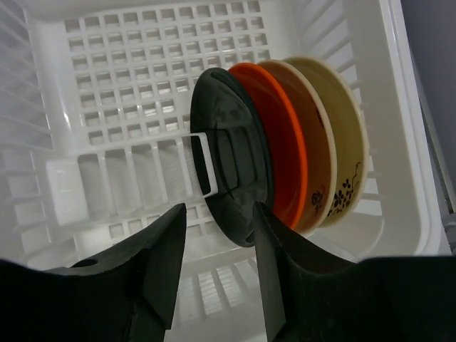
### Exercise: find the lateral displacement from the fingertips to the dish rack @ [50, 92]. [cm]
Looks like 17.0 cm left.

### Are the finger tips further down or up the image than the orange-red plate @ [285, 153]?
The finger tips are further down in the image.

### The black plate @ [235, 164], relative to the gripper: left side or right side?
Right, as far as I can tell.

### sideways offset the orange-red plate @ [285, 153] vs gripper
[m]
I'd say 0.042 m right.

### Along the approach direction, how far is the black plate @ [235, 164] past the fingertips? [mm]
72 mm or so.

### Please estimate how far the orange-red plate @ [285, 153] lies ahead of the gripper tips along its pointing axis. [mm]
Estimated 46 mm.

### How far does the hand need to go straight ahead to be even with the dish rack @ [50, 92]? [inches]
Close to 6.2 in.

